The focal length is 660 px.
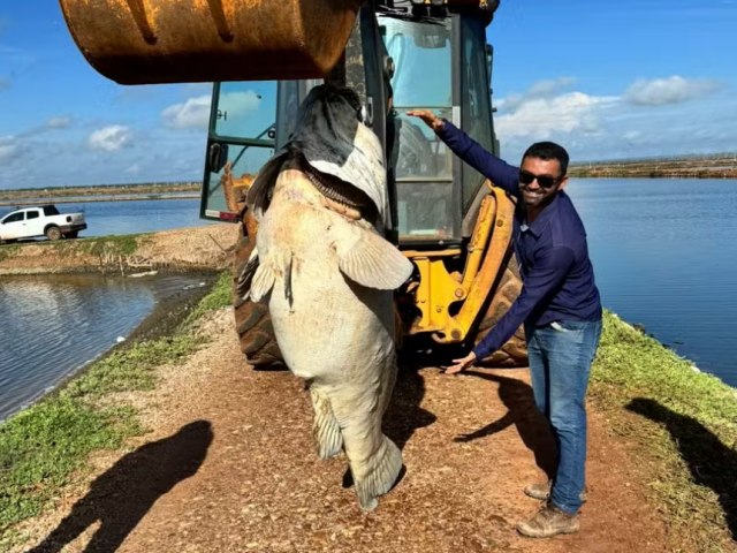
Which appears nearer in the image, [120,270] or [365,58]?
[365,58]

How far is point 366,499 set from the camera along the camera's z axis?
325 cm

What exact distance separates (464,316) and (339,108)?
8.82 ft

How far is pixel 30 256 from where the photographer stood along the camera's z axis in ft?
69.9

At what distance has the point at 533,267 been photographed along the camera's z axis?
3.28 meters

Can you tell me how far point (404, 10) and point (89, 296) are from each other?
14110 mm

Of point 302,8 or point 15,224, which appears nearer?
point 302,8

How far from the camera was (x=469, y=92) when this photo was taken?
546 centimetres

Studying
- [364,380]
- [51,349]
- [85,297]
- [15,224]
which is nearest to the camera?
[364,380]

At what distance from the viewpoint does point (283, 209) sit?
2.77 metres

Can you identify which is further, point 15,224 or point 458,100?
point 15,224

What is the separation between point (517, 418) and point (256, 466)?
78.3 inches

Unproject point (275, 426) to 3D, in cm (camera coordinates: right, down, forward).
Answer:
(-73, 118, 521)

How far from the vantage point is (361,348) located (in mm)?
2867

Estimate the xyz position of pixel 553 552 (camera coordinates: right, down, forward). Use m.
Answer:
(0.95, 1.41, 3.39)

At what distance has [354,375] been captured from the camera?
2.89m

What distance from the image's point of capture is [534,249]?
326cm

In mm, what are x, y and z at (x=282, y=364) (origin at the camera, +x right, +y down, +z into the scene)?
(-815, 837, 6281)

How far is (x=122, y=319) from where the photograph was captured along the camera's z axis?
45.5 feet

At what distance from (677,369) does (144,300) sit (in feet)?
41.9

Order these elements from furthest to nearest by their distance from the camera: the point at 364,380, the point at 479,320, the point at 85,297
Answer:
the point at 85,297 → the point at 479,320 → the point at 364,380

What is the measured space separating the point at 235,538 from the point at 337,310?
1.75m

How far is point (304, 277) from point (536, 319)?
1.36m
